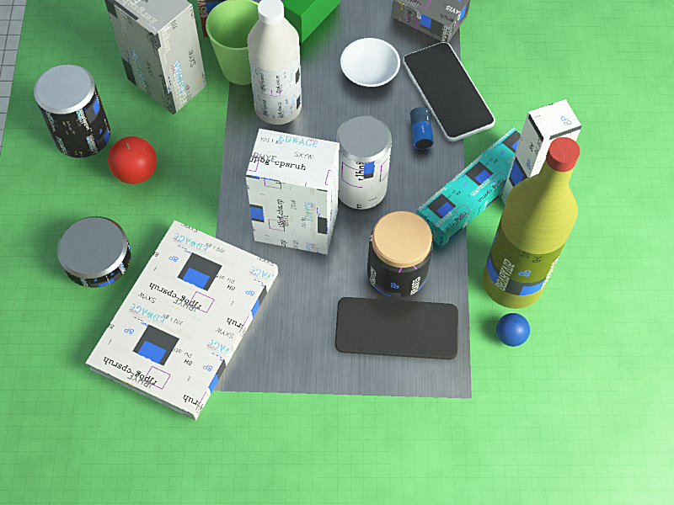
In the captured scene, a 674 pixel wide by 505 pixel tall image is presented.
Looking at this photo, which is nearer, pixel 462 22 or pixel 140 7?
pixel 140 7

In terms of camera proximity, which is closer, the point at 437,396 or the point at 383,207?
the point at 437,396

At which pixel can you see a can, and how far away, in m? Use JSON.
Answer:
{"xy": [363, 161], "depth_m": 1.184}

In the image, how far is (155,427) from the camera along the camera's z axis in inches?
45.75

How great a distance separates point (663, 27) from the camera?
1427 millimetres

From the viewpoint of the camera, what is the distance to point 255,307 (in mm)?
1214

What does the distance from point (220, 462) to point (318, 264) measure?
0.889 ft

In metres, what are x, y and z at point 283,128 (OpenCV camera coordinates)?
(-0.071, -0.165, 1.345)

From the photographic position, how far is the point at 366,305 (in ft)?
4.012

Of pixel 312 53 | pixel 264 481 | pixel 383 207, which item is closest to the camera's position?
pixel 264 481

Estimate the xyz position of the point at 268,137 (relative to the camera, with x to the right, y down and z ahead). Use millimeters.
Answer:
(-78, -130, 1147)

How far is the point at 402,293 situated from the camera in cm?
122.0

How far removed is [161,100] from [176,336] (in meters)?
0.343

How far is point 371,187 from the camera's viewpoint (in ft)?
4.066

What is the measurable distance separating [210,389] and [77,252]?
0.235 meters

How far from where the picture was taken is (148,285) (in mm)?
1215

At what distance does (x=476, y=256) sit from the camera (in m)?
1.263

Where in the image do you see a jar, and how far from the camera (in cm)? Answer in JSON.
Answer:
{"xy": [399, 253], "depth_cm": 115.5}

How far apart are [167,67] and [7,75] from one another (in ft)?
3.584
